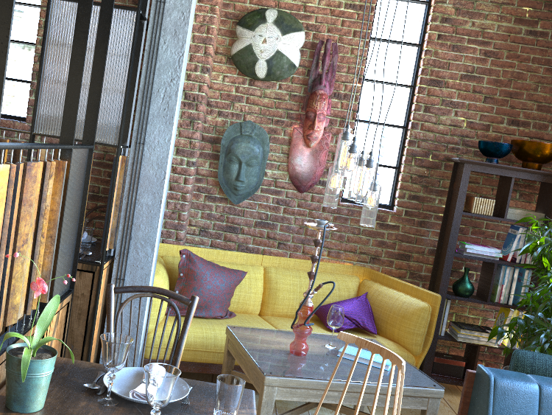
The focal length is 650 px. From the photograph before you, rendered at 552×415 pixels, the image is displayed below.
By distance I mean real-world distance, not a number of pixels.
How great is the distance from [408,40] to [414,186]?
1102 mm

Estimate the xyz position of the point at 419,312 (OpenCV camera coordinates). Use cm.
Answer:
(93, 69, 437)

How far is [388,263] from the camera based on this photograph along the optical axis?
505 centimetres

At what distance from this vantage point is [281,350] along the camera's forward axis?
3399mm

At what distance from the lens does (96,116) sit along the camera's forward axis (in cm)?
253

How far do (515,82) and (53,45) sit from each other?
11.2 ft

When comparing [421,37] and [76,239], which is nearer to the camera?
[76,239]

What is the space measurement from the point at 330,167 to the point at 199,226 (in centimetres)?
170

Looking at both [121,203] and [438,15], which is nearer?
[121,203]

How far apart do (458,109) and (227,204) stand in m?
1.85

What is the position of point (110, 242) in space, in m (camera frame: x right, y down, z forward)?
(-0.88, 0.18, 3.38)

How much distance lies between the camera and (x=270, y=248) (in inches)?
197

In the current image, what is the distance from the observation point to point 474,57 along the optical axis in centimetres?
494

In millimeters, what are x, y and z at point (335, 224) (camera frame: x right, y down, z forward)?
(448, 128, 4998)

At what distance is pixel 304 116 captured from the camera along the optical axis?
4856 mm

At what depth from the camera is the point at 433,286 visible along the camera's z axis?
4.97m

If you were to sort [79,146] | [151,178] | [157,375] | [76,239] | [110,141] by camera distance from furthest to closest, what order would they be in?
[151,178] → [110,141] → [76,239] → [79,146] → [157,375]

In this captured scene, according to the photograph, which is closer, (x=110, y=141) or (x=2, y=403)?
(x=2, y=403)

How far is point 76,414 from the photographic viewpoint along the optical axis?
1727 mm

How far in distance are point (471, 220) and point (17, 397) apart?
4030 millimetres

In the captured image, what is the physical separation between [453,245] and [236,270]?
1.54 meters

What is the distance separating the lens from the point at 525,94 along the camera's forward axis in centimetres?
499

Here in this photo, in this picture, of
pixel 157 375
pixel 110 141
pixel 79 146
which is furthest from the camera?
pixel 110 141
